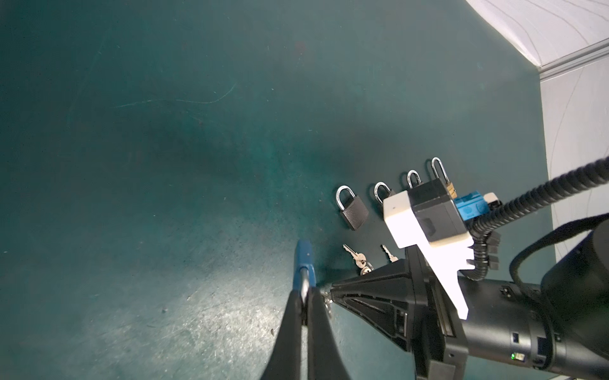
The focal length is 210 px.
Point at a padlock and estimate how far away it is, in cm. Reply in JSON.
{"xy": [354, 212], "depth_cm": 26.2}
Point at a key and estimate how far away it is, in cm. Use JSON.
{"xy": [358, 256], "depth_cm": 26.8}
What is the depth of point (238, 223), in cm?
21.2
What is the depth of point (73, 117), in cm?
16.7
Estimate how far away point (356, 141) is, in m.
0.289
